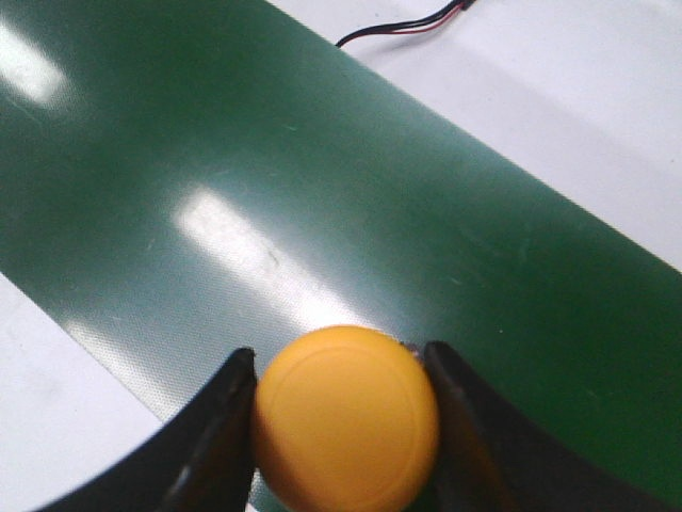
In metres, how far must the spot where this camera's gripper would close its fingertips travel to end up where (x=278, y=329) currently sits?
0.072

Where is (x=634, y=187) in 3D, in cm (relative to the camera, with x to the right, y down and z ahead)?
(14.6, -2.8, 26.0)

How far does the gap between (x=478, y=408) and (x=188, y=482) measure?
0.046 metres

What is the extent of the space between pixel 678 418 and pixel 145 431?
0.716ft

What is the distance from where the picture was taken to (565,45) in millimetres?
282

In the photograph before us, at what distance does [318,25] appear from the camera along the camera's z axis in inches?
11.63

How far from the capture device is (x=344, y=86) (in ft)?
0.672

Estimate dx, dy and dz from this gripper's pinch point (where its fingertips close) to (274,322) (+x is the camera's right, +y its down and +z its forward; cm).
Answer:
(-2.5, -0.4, 6.8)

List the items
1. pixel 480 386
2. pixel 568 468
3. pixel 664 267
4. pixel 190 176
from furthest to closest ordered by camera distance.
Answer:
pixel 190 176 → pixel 664 267 → pixel 480 386 → pixel 568 468

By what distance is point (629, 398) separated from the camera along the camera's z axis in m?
0.169

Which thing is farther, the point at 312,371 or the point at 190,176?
the point at 190,176

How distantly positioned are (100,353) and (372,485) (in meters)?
0.133

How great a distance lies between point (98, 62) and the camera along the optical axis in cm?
21.8

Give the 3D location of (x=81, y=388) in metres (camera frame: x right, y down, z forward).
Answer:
(-0.125, 0.071, 0.258)

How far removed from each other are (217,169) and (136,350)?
7.3 cm

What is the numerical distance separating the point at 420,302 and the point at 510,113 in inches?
5.59

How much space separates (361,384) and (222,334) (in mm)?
101

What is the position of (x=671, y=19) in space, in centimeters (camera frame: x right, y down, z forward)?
(17.8, -11.9, 28.1)

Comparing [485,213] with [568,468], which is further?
[485,213]

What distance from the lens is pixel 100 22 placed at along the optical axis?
223 millimetres

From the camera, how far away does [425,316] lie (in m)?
0.181

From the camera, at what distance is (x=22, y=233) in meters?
0.203

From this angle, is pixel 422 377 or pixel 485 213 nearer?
pixel 422 377

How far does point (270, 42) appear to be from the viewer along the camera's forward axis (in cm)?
21.3

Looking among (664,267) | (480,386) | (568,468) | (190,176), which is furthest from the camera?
(190,176)

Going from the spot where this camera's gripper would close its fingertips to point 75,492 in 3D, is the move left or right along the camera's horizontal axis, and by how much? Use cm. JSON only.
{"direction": "left", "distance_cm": 3.5}

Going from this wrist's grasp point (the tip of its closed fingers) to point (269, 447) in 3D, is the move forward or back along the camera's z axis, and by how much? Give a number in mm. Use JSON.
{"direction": "back", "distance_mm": 20}
